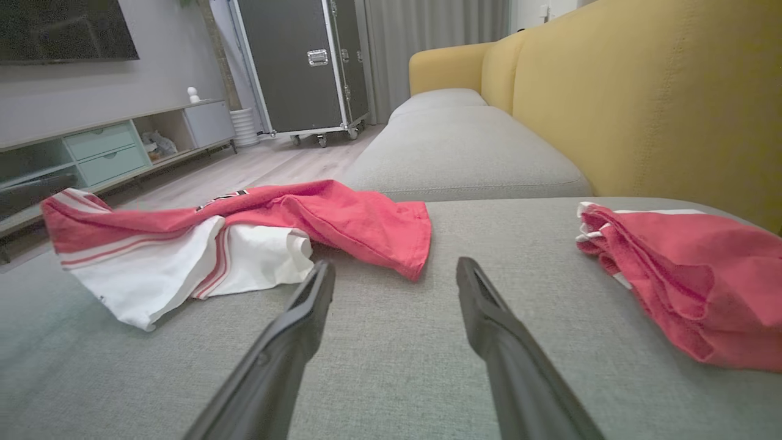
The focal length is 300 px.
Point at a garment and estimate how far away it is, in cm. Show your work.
Position in the image: (221, 248)
Opposite edges: (60, 261), (428, 248)
Span in the image = √((428 − 60)² + (261 − 248)²) = 368 px
Physical span ≈ 34.9 cm
Depth = focal length × physical span / span in the image = 300 × 34.9 / 368 = 28.5 cm
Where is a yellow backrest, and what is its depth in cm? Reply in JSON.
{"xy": [647, 89], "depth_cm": 46.3}
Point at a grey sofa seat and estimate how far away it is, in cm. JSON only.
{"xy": [452, 153], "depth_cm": 69.0}
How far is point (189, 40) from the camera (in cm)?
269.9
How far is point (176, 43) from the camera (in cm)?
256.5
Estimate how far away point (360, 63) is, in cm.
298.1
